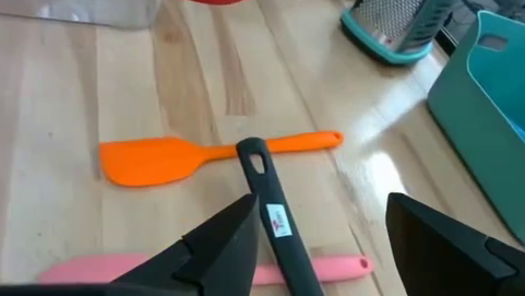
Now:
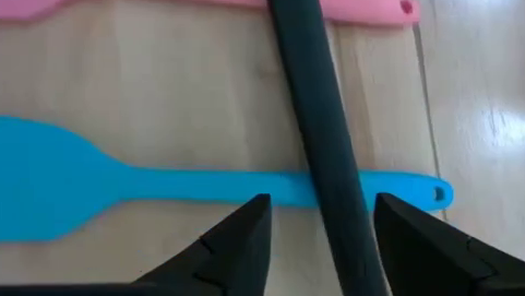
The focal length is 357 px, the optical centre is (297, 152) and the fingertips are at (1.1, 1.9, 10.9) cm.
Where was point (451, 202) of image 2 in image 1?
out of view
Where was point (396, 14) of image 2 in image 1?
[359, 269]
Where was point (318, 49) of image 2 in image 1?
out of view
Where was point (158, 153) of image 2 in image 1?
out of view
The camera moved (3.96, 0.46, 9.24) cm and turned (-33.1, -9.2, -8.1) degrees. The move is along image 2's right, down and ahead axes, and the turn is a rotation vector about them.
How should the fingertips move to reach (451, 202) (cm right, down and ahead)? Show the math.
In image 1: out of view, so can't triangulate
Depth: about 16.2 cm
Right of the camera = (x - centre x) * depth / focal length = (451 - 297) * 16.2 / 357 = 7.0 cm
Down from the camera = (y - centre y) * depth / focal length = (202 - 152) * 16.2 / 357 = 2.3 cm
From the fingertips = (right, down, depth) - fingertips = (7.0, 2.3, 16.2) - (1.1, 1.9, 10.9) = (5.9, 0.4, 5.3) cm
Between the fingers? no
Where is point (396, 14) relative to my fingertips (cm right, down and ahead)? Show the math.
In image 1: (359, 269)
Lens distortion: small
With the camera's turn undone = (359, 269) rotated by (33.1, 9.2, 8.1) degrees = (417, 69)
Disparity in y = 69 - 14 = 55 px
Pixels from centre = 69 - 152 = -83 px
Depth = (focal length * move down - pixels from centre * move ahead) / disparity = (357 * 0.46 - (-83) * 9.24) / 55 = (164.22 - (-766.92)) / 55 = 931.14 / 55 = 16.9 cm
Right of the camera = (x - centre x) * depth / focal length = (396 - 297) * 16.9 / 357 = 4.7 cm
Down from the camera = (y - centre y) * depth / focal length = (14 - 152) * 16.9 / 357 = -6.5 cm
From the fingertips = (right, down, depth) - fingertips = (4.7, -6.5, 16.9) - (1.1, 1.9, 10.9) = (3.6, -8.4, 6.0) cm
Between the fingers? no
